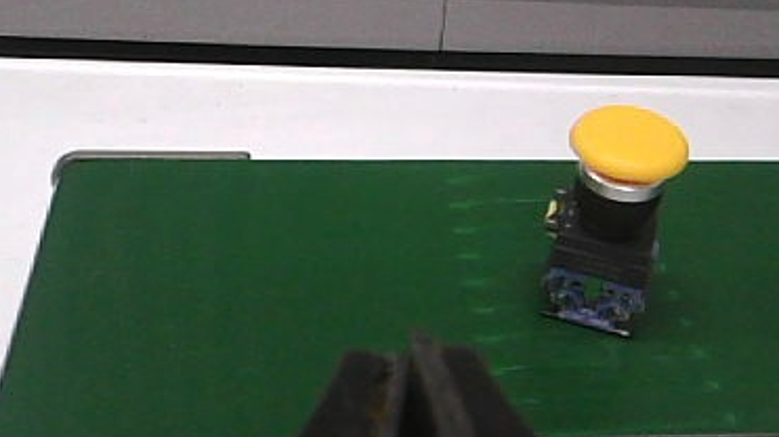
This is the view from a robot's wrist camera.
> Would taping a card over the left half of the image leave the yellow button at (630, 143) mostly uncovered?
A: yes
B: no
A
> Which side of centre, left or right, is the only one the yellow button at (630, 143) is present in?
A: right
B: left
A
